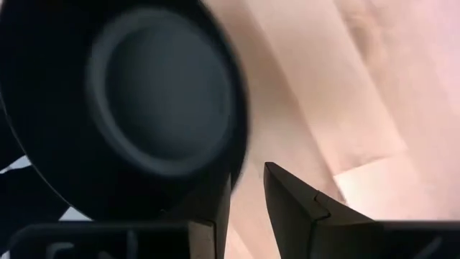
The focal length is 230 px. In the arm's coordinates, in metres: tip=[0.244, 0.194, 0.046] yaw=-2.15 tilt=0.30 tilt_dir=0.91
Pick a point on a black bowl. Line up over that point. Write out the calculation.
Black bowl: at (123, 93)
Going straight down, the gripper lands at: (268, 130)
Error right in the picture ~ -0.116 m
Error up in the picture ~ 0.020 m
Picture right, in the arm's axes = (cos(yaw), sin(yaw)) = (cos(-2.15), sin(-2.15)) = (-0.547, -0.837)
Picture up, in the arm's axes = (-sin(yaw), cos(yaw)) = (0.837, -0.547)
Move = error right * picture right + error up * picture up = -0.116 * (-0.547, -0.837) + 0.020 * (0.837, -0.547) = (0.080, 0.086) m
Goal = tip + move = (0.244, 0.194) + (0.080, 0.086) = (0.324, 0.280) m
Distance to move = sqrt(0.080**2 + 0.086**2) = 0.117 m
Lined up before moving (within 0.02 m)? 0.117 >= 0.02, so no
